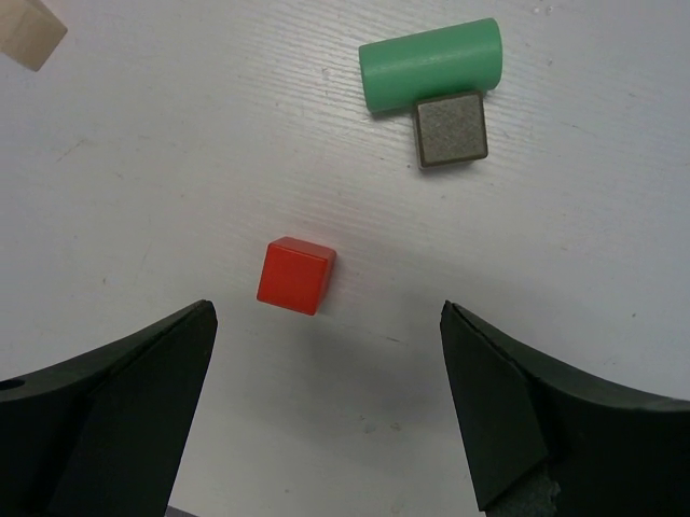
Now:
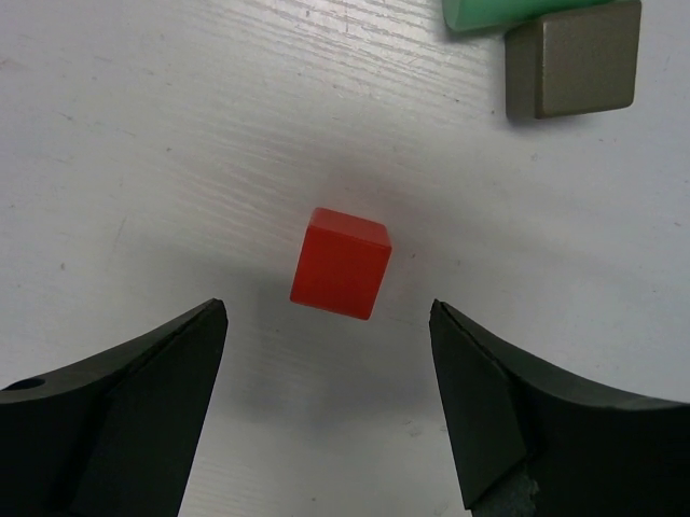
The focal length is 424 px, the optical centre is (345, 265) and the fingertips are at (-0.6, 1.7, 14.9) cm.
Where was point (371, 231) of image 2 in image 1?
[317, 249]
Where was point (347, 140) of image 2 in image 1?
[305, 188]
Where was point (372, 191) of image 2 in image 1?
[324, 224]
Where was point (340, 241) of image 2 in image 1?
[290, 255]
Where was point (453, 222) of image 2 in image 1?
[386, 247]
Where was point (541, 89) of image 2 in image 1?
[422, 147]
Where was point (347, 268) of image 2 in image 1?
[297, 275]
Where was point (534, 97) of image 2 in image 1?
[420, 153]
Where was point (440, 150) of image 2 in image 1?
[372, 193]
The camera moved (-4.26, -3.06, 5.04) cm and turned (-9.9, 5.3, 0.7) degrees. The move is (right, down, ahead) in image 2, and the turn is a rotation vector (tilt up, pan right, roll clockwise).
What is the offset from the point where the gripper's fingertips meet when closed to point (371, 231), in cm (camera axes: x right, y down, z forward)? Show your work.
In image 1: (317, 249)
Lens distortion: small
Corrected for the turn = (317, 249) rotated by (9.9, -5.3, -0.7) degrees = (275, 174)
Parallax in x = 275 - 371 = -96 px
Pixels from centre = 275 - 345 = -70 px
Depth = (focal length * move right - pixels from centre * move ahead) / parallax = (424 * (-4.26) - (-70) * 5.04) / (-96) = (-1806.24 - (-352.8)) / (-96) = -1453.44 / (-96) = 15.1 cm
Right of the camera = (x - centre x) * depth / focal length = (371 - 345) * 15.1 / 424 = 0.9 cm
Down from the camera = (y - centre y) * depth / focal length = (231 - 265) * 15.1 / 424 = -1.2 cm
From the fingertips = (right, down, depth) - fingertips = (0.9, -1.2, 15.1) - (-0.6, 1.7, 14.9) = (1.5, -2.9, 0.2) cm
Between the fingers? no
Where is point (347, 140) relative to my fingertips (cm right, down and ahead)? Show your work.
In image 1: (305, 188)
Lens distortion: small
Corrected for the turn = (305, 188) rotated by (9.9, -5.3, -0.7) degrees = (260, 108)
Parallax in x = 260 - 347 = -87 px
Pixels from centre = 260 - 345 = -85 px
Depth = (focal length * move right - pixels from centre * move ahead) / parallax = (424 * (-4.26) - (-85) * 5.04) / (-87) = (-1806.24 - (-428.4)) / (-87) = -1377.84 / (-87) = 15.8 cm
Right of the camera = (x - centre x) * depth / focal length = (347 - 345) * 15.8 / 424 = 0.1 cm
Down from the camera = (y - centre y) * depth / focal length = (140 - 265) * 15.8 / 424 = -4.7 cm
From the fingertips = (right, down, depth) - fingertips = (0.1, -4.7, 15.8) - (-0.6, 1.7, 14.9) = (0.7, -6.4, 0.9) cm
Between the fingers? no
